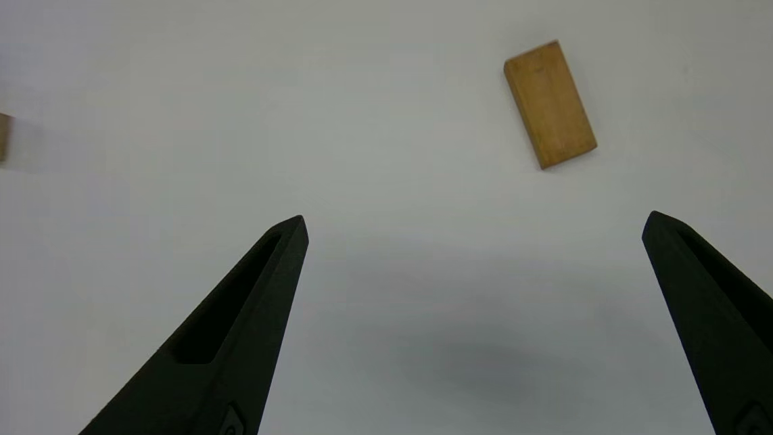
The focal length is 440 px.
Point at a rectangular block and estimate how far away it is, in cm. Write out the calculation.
Position in the image: (536, 70)
Edges: (529, 51), (570, 158)
Span in pixels = √((570 − 529)² + (158 − 51)²) = 115 px
True span ≈ 6.4 cm
Depth = focal length × true span ÷ span in pixels = 440 × 6.4 ÷ 115 = 24.5 cm
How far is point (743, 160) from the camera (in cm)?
25.1
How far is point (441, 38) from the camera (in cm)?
25.9
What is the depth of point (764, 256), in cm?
25.2
